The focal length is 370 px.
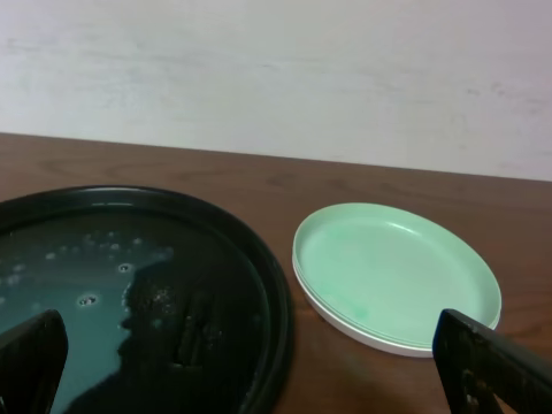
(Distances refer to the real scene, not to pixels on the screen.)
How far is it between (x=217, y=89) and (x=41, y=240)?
328 millimetres

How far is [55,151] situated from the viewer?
55.6 centimetres

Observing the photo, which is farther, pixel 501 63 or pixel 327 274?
pixel 501 63

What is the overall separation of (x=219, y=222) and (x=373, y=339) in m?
0.192

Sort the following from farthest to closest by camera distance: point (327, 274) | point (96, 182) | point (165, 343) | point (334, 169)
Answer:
point (334, 169)
point (96, 182)
point (327, 274)
point (165, 343)

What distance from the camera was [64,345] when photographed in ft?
0.306

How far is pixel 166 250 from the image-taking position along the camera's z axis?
37.1 centimetres

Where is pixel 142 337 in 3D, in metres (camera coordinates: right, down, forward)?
(-0.104, 0.101, 0.281)

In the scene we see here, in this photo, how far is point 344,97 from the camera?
565 mm

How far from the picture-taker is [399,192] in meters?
0.549

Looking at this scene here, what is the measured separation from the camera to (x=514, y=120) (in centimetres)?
58.1

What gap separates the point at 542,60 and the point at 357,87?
9.70 inches

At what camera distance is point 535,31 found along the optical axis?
1.704 ft

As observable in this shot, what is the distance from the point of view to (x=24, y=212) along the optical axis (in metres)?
0.388

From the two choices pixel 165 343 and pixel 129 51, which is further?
pixel 129 51

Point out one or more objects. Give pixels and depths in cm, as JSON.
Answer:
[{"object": "plates", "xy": [397, 270], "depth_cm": 38.7}, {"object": "pale wall", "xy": [247, 69], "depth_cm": 54.6}]

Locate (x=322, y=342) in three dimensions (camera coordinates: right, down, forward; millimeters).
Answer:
(37, 109, 305)

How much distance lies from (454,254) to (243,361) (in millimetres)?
251
